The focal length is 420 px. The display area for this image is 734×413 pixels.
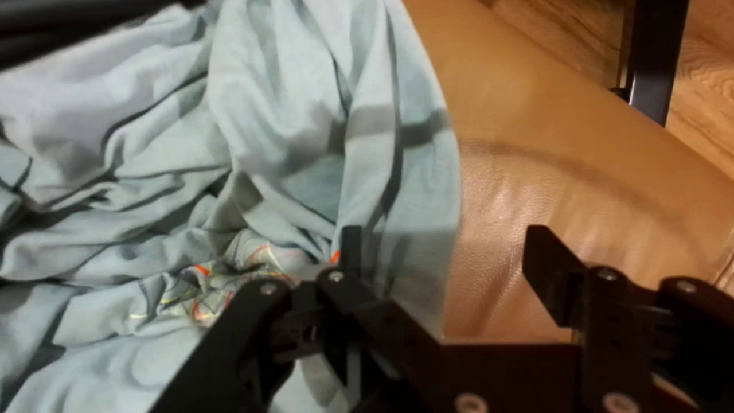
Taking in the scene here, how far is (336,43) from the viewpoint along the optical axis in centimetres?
17.3

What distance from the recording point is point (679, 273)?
31.9 centimetres

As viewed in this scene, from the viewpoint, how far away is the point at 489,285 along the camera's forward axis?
26.4 cm

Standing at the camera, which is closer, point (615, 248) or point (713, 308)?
point (713, 308)

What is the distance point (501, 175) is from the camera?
25.5 centimetres

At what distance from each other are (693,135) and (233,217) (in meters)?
1.092

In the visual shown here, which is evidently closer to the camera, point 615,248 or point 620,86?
point 615,248

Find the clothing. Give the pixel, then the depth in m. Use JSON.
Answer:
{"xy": [321, 144], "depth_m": 0.172}

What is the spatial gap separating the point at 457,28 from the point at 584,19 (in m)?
0.651

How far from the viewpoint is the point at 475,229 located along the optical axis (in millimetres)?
254

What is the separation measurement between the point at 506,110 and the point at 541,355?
19.1 centimetres

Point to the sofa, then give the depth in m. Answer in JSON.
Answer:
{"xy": [510, 218], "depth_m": 0.259}

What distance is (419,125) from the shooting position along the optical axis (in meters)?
0.188

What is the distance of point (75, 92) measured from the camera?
0.483ft

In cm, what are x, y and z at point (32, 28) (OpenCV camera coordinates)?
(-11.7, -6.2, 14.6)

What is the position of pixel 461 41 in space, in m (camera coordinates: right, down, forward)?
(0.054, -0.096, 0.245)

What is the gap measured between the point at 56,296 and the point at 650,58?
883 millimetres

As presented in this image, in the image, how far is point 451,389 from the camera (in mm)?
72

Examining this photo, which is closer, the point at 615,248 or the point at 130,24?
the point at 130,24
